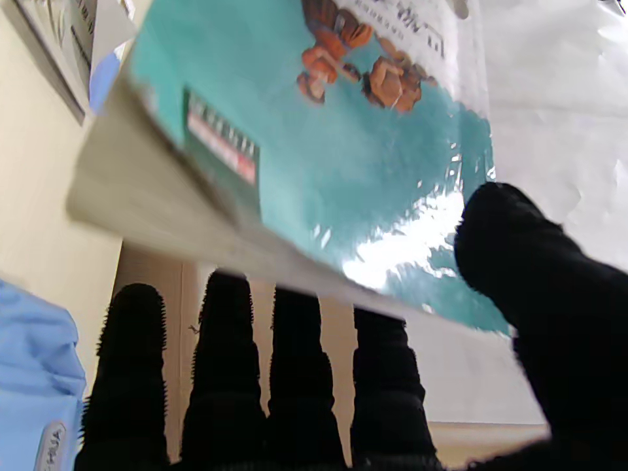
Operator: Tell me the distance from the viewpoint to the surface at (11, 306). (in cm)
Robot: Around 25 cm.
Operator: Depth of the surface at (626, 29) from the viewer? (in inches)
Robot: I'd say 31 in.
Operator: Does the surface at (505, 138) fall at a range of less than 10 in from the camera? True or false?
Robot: False
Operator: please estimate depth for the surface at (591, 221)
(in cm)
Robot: Estimated at 63 cm.
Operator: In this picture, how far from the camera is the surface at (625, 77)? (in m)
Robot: It's about 0.73 m away.
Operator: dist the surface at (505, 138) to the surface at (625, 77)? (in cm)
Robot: I'd say 34 cm.
